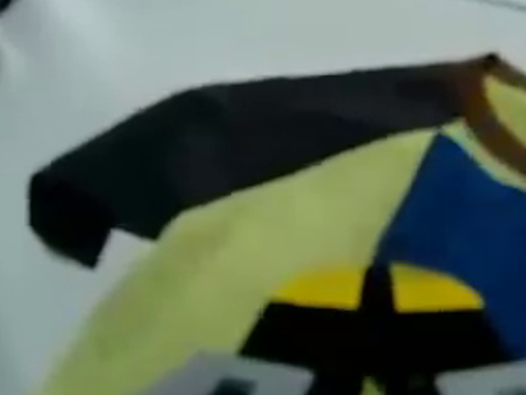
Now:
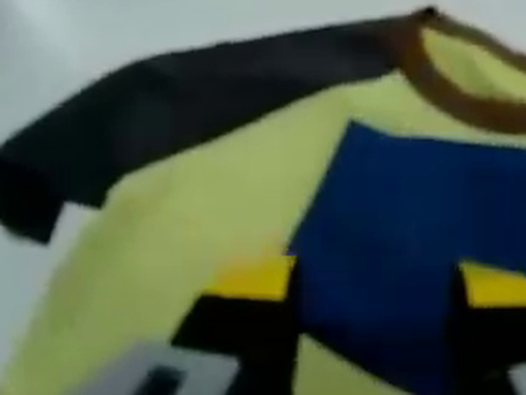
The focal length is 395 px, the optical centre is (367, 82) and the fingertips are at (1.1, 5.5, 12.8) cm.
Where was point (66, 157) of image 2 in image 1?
[120, 186]
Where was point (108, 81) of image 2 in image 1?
[160, 108]
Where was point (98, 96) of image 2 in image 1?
[151, 123]
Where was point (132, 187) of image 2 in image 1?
[190, 223]
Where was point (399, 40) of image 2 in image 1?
[463, 88]
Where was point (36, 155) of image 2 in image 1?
[92, 181]
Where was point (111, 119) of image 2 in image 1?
[164, 149]
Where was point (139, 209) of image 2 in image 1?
[196, 247]
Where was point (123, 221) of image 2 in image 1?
[178, 256]
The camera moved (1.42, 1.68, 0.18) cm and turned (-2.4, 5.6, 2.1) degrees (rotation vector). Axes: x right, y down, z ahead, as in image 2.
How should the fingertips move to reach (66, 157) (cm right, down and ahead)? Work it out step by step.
Match in image 1: (120, 186)
Lens distortion: too large to triangulate
Depth: about 21.5 cm
Right of the camera: about -21.1 cm
Down from the camera: about 5.2 cm
Offset = (right, down, depth) - fingertips = (-21.1, 5.2, 21.5) - (1.1, 5.5, 12.8) = (-22.2, -0.3, 8.7) cm
Between the fingers? no
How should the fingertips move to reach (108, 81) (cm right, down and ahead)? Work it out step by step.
Match in image 1: (160, 108)
Lens distortion: too large to triangulate
Depth: about 25.9 cm
Right of the camera: about -20.1 cm
Down from the camera: about -0.1 cm
Offset = (right, down, depth) - fingertips = (-20.1, -0.1, 25.9) - (1.1, 5.5, 12.8) = (-21.2, -5.6, 13.1) cm
Between the fingers? no
